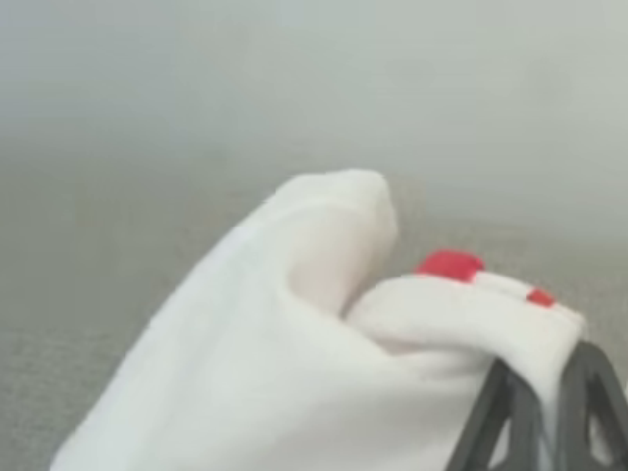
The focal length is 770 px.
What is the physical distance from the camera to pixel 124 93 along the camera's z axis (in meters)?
0.549

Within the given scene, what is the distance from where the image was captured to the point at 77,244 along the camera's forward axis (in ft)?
1.088

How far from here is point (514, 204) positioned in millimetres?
508

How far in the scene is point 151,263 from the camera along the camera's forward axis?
1.049 feet

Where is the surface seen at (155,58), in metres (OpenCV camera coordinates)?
(-0.086, -0.102, 0.526)

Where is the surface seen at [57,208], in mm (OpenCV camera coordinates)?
(-96, -9, 354)

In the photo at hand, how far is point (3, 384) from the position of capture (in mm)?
273

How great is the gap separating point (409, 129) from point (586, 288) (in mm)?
219

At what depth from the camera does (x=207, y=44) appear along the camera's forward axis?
509mm

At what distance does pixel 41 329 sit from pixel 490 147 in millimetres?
290

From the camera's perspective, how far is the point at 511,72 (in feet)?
1.492

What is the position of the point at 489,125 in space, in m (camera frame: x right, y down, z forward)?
(0.106, -0.070, 0.481)

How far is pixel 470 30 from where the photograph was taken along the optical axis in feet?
1.473

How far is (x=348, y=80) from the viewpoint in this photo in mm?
492
